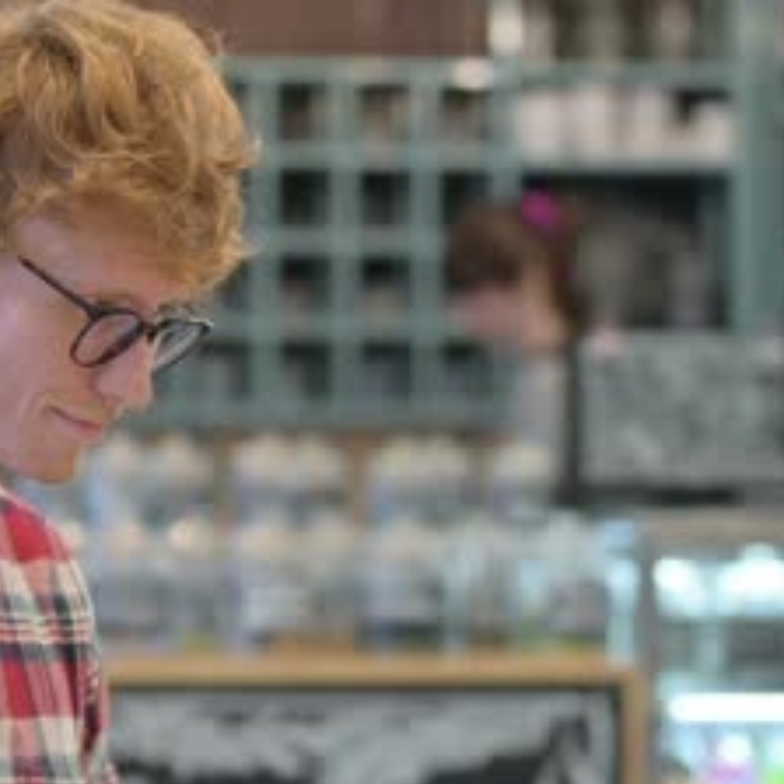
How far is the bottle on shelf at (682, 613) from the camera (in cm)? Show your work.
Edge pixels: (686, 557), (687, 686)
Real size ≈ 25.3 cm
Size in pixels = √((687 - 686)² + (686 - 557)²) = 129 px
Focal length ≈ 3140 px
Depth = focal length × real size / size in pixels = 3140 × 25.3 / 129 = 615.8 cm
